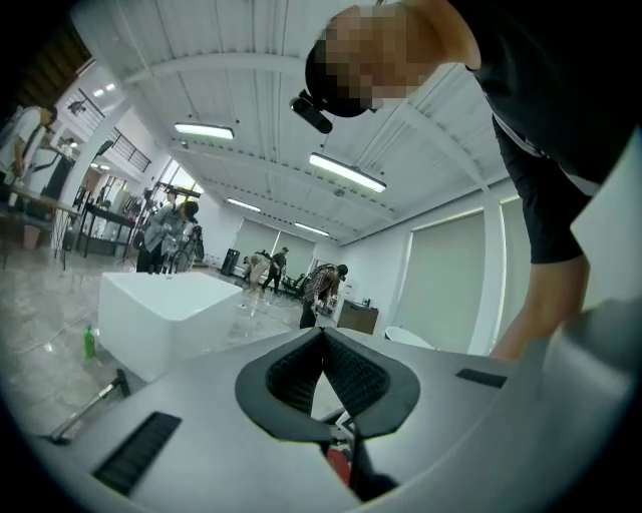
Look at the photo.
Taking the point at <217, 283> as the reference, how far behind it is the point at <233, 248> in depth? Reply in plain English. Measured from the camera, the point at <233, 248> sits behind the point at <217, 283> by 3.10 meters.
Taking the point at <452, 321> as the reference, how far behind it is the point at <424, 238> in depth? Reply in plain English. Measured from the camera, the point at <424, 238> sits behind the point at <452, 321> by 0.93 meters.
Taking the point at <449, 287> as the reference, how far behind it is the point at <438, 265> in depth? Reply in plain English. Measured from the camera, the point at <438, 265> sits behind the point at <449, 287> by 0.29 meters.
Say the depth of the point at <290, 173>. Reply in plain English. The depth at the point at <290, 173> is 2.64 meters.
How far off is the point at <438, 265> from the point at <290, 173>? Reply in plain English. In the real scene, the point at <290, 173> and the point at <438, 265> are separated by 3.06 meters, point to point.
